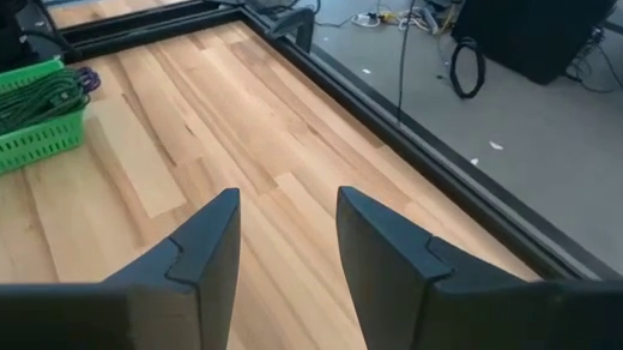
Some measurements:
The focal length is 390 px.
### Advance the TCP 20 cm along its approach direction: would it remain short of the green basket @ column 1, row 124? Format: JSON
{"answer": true}

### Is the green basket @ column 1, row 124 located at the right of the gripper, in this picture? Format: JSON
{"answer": false}

